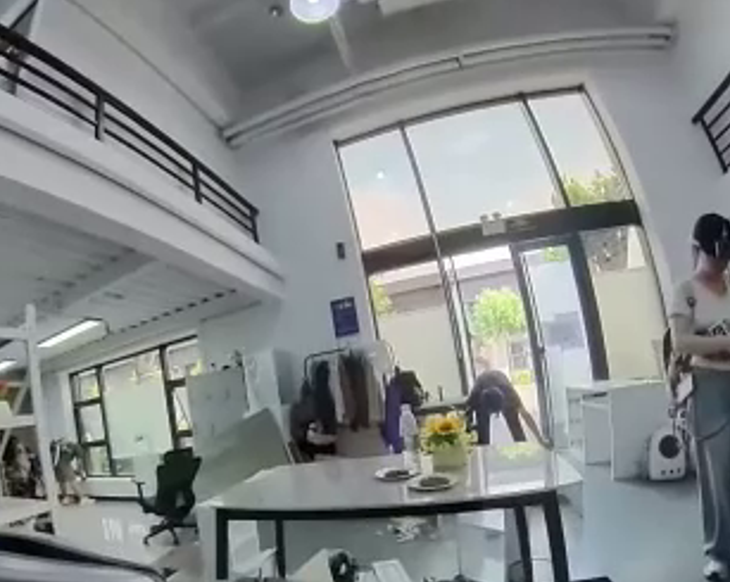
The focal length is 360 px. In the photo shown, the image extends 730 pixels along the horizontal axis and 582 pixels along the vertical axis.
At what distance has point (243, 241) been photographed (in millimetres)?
3853

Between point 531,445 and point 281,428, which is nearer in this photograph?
point 531,445

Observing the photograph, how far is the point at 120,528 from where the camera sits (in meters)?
2.927

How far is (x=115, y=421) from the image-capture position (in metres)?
4.749

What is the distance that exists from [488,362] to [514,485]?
3744mm

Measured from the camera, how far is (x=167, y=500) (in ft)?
8.956

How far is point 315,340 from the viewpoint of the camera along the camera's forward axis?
14.592ft

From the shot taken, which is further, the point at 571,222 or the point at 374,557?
the point at 571,222

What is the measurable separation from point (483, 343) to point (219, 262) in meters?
3.207

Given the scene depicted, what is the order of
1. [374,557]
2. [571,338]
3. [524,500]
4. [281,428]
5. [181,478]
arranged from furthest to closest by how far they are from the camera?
[571,338]
[281,428]
[181,478]
[374,557]
[524,500]

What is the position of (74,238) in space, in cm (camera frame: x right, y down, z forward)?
(-230.5, -58.9, 241.8)

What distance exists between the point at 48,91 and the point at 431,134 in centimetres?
451.4

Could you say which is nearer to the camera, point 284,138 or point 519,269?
point 519,269

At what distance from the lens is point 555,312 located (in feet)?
14.570

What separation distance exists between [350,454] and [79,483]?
4.982 m

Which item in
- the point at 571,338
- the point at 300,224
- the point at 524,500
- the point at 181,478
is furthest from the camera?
the point at 300,224

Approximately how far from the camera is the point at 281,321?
4.598 m

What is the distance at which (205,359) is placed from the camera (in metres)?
4.686

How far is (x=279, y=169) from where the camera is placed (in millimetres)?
5173

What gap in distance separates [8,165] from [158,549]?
342.3 cm

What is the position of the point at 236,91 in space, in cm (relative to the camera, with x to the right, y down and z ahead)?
(-170.0, -306.1, 510.5)

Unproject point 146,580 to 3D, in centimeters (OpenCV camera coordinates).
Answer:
(-6.7, 9.1, 7.4)

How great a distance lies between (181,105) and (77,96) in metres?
1.866
